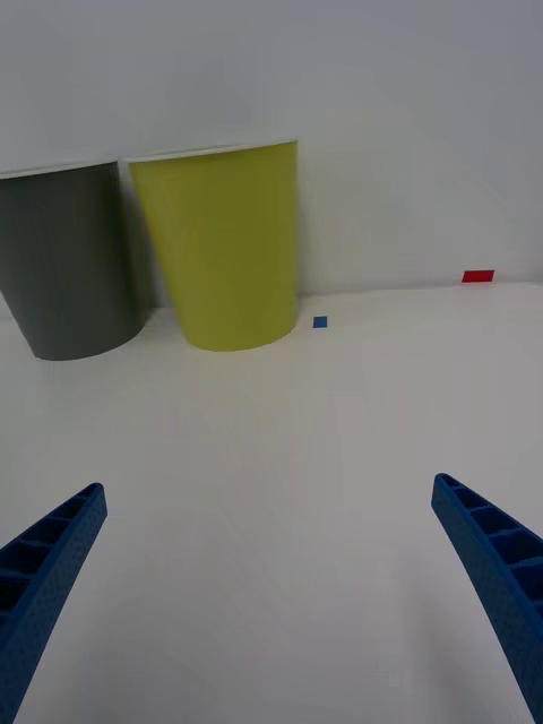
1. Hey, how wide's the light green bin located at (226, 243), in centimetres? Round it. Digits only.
18
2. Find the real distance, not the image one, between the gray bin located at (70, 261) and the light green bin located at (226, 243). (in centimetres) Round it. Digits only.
19
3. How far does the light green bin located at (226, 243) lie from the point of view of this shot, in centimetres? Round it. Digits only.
48
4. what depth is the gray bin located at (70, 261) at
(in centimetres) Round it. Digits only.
52
